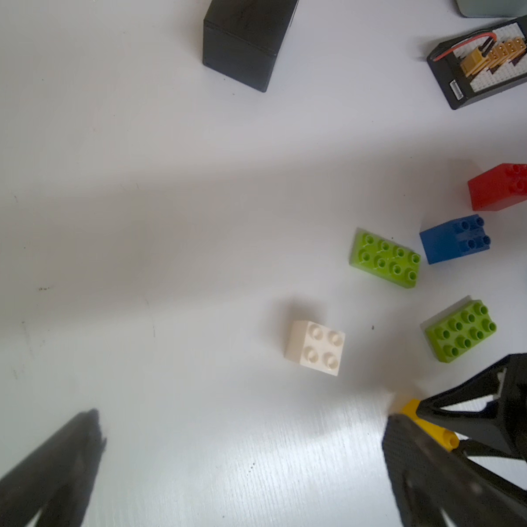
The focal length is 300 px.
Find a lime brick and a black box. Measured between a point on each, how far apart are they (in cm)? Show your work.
Lime brick: at (388, 260), depth ~ 27.3 cm
Black box: at (245, 26), depth ~ 25.0 cm
Gap in the image plane ~ 22.9 cm
Depth gap = 27.3 - 25.0 = 2.3 cm
Straight-line distance = sqrt(gap in the image plane**2 + depth gap**2) = sqrt(22.9**2 + 2.3**2) = 23.0 cm
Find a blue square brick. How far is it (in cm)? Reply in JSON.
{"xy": [459, 238], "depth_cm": 26.1}
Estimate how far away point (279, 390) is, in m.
0.248
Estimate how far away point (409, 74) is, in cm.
32.7
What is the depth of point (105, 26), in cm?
28.1
